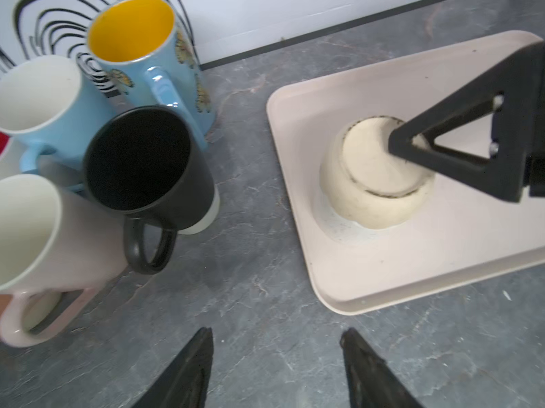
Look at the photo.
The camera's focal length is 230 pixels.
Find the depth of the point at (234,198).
Approx. 273 mm
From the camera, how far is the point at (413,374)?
Approx. 200 mm
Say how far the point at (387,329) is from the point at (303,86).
Approx. 286 mm
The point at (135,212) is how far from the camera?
Approx. 164 mm
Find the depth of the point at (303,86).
Approx. 309 mm
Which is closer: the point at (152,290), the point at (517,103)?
The point at (517,103)
